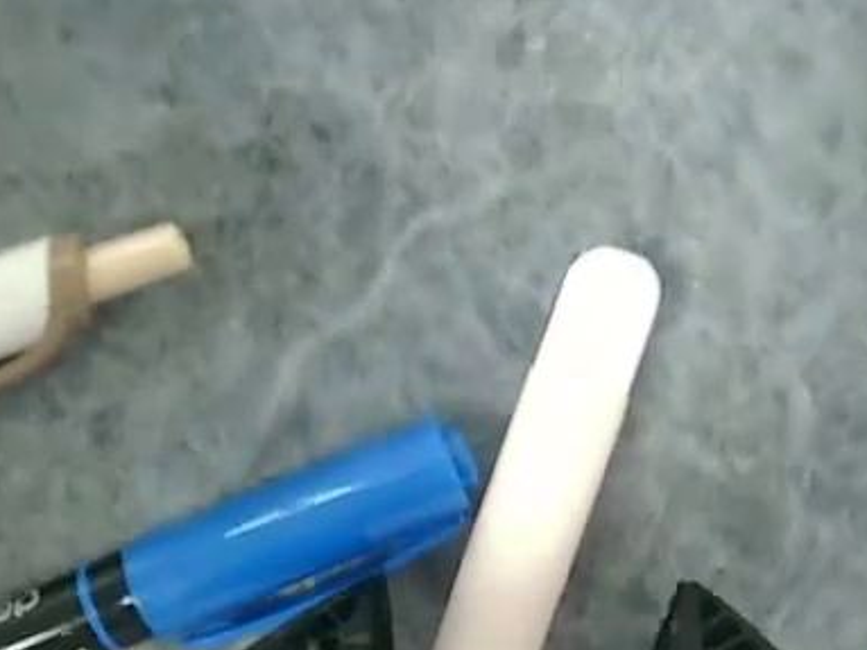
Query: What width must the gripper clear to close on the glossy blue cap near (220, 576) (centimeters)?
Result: 1.6
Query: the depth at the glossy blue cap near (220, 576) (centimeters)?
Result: 11.7
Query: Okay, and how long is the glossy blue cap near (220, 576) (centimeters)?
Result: 4.2
